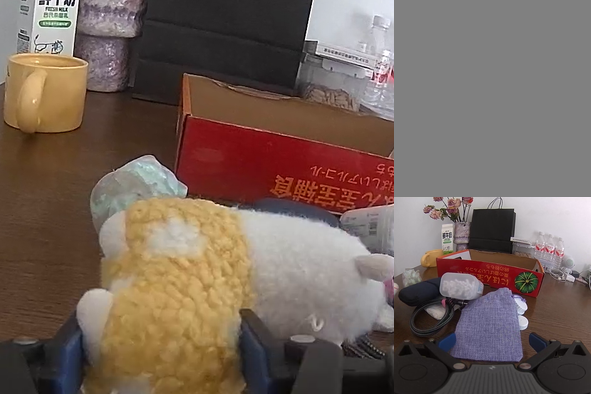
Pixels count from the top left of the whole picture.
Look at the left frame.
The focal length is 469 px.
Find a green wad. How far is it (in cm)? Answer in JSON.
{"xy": [135, 185], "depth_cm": 29.0}
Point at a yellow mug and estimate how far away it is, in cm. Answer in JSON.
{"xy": [44, 91], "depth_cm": 48.6}
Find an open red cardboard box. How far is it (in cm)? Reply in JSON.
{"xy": [307, 163], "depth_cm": 39.8}
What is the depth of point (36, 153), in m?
0.454
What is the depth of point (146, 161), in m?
0.301
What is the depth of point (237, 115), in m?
0.611
